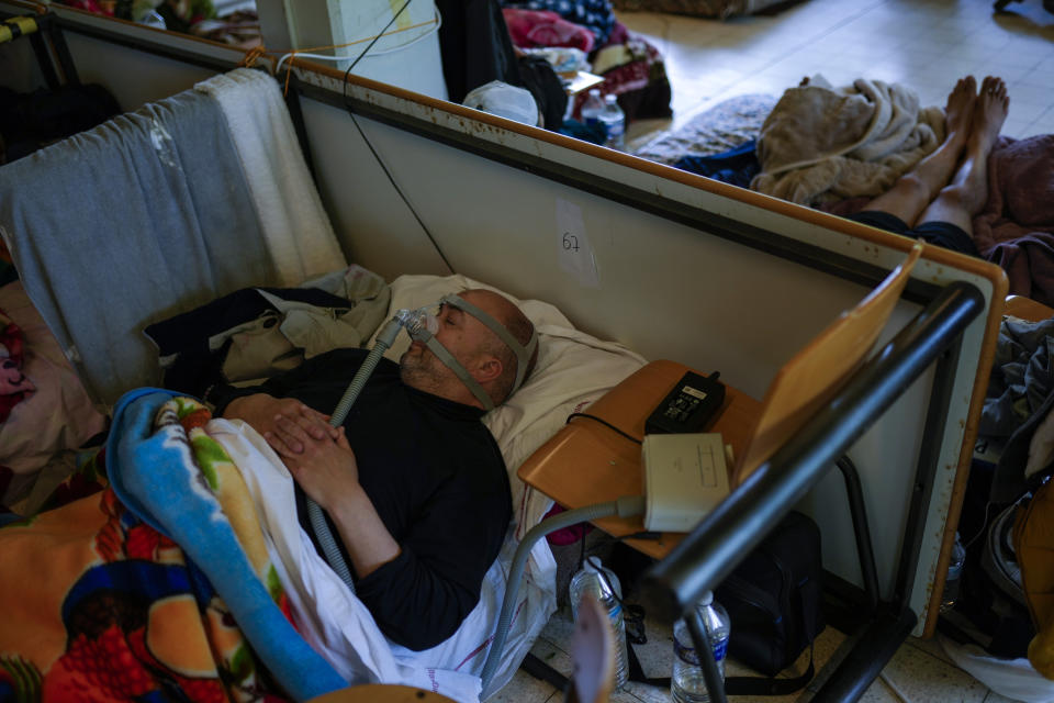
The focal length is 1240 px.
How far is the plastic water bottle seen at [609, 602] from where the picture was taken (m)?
around 2.092 metres
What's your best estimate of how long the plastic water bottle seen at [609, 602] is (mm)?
around 225 millimetres
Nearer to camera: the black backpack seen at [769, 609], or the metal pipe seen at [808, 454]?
the metal pipe
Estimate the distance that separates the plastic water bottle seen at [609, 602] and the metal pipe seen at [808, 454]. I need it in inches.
around 28.6 inches
